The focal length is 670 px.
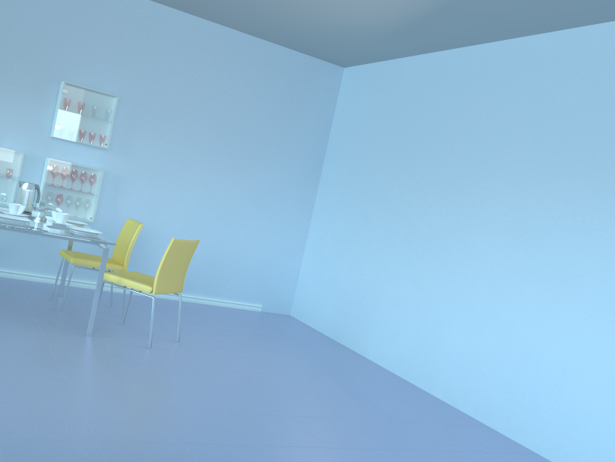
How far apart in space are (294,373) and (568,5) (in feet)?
8.99

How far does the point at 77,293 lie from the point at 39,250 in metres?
0.50

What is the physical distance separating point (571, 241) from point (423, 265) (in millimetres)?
1301

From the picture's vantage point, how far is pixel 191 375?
12.1 ft

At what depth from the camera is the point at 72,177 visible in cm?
532

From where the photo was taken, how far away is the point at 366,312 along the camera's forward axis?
17.9ft

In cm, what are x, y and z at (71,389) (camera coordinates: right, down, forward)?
(-108, 73, 301)

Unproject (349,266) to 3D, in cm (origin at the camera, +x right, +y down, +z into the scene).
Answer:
(37, 31, 581)

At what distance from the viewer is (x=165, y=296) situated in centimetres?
598

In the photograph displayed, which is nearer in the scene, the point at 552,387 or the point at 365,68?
the point at 552,387

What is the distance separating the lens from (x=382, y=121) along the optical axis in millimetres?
5780

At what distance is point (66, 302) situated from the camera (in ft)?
15.9

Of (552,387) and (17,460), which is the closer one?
(17,460)

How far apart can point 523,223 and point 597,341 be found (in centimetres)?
89

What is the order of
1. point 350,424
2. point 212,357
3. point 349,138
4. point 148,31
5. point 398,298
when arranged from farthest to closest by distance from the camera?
point 349,138 > point 148,31 > point 398,298 > point 212,357 > point 350,424

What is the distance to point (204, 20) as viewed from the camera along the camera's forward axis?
5856 millimetres

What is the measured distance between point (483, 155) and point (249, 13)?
222 centimetres

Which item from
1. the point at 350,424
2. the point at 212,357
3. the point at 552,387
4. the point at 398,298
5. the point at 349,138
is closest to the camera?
the point at 350,424

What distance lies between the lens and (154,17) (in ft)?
18.5

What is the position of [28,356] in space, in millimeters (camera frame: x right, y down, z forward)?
(-1433, 642, 3356)

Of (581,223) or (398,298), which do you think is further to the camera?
(398,298)

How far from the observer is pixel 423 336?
15.6 feet

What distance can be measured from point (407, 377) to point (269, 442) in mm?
2110
